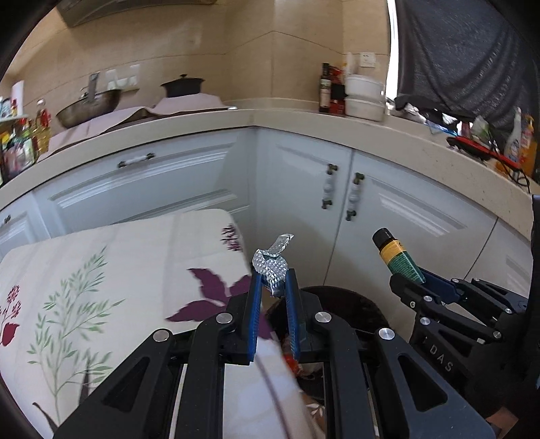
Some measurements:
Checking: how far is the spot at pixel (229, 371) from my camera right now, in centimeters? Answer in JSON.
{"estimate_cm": 14.8}
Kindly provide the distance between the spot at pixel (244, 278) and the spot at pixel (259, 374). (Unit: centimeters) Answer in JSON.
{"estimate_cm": 12.1}
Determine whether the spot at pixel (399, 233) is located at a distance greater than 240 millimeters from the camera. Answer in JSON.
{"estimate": true}
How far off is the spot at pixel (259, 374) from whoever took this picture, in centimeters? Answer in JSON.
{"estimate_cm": 14.7}
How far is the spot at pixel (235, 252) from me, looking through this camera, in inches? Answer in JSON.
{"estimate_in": 11.3}
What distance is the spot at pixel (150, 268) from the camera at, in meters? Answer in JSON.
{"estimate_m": 0.248}
